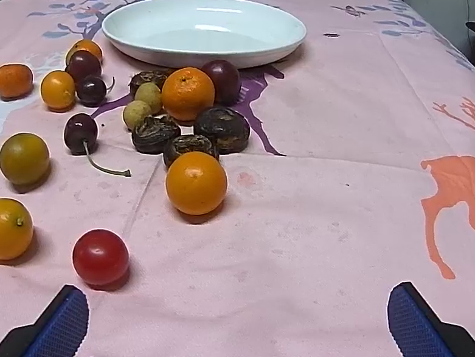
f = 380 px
**Question:** Would you say the empty white oval dish located at (204, 30) or the orange citrus located at (3, 228) is farther from the camera?
**Answer:** empty white oval dish

**Question:** For a two-finger grasp, how wide is the tangerine located at (196, 183), in centimetres? Just the number.
**Answer:** 3.6

**Question:** how far the empty white oval dish located at (204, 30) from the tangerine located at (196, 183)
In centimetres, please. Just the number.
**Answer:** 34.9

**Question:** Find which of the red cherry tomato located at (100, 258) and the green-brown citrus located at (24, 159) lies farther from the camera.
**Answer:** green-brown citrus

